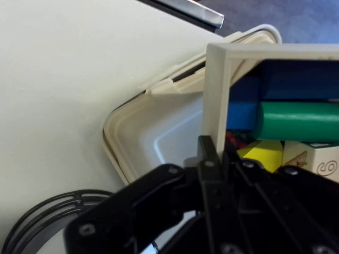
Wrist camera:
[request] What is the direct line distance between the green cylinder at (x=305, y=121) and the blue block at (x=242, y=104)?
[reply] 4.4 centimeters
[request] The white block at (x=329, y=162): more than 30 centimeters from the lens or not?
[reply] No
[request] For this image, determine the depth of the green cylinder at (x=305, y=121).
[reply] 18.4 centimeters
[request] distance the yellow block at (x=264, y=154) and the white block at (x=329, y=162)
[reply] 4.6 centimeters
[request] Which would the camera see as farther away: the spot at pixel (x=225, y=189) or the yellow block at (x=264, y=154)?
[reply] The yellow block at (x=264, y=154)
[request] dist the blue cylinder at (x=314, y=79) to the spot at pixel (x=231, y=18)?
[reply] 124.0 centimeters
[request] What distance separates the spot at pixel (x=213, y=135) from the spot at pixel (x=23, y=88)?
[reply] 18.8 centimeters
